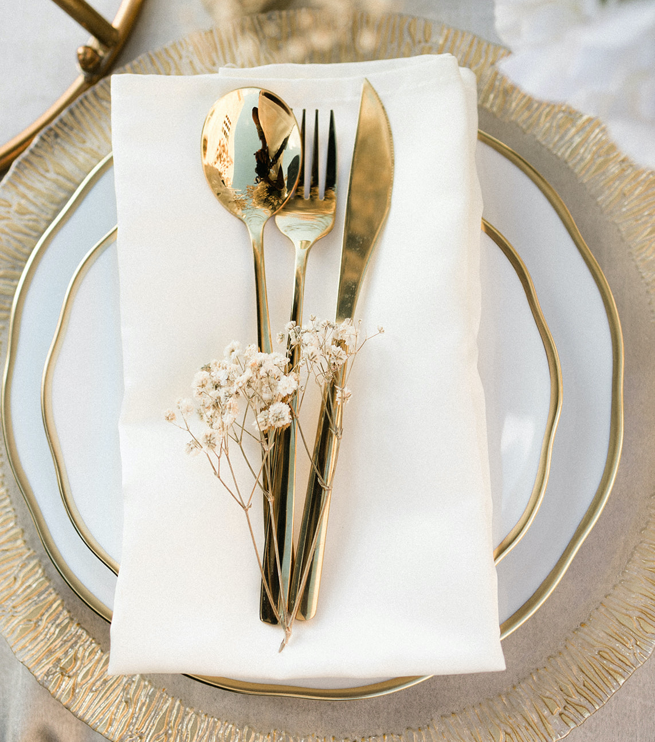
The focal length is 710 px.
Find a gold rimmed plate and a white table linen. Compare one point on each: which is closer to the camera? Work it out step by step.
Gold rimmed plate: at (102, 376), depth ~ 32.9 cm
White table linen: at (390, 411), depth ~ 29.9 cm
Compare the depths: 29.9 < 32.9
Answer: white table linen
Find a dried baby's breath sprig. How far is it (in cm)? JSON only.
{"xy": [262, 413], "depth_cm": 26.7}
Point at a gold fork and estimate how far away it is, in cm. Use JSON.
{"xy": [304, 237], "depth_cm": 31.8}
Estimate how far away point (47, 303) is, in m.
0.341
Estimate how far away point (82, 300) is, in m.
0.333
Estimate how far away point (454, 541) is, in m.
0.289
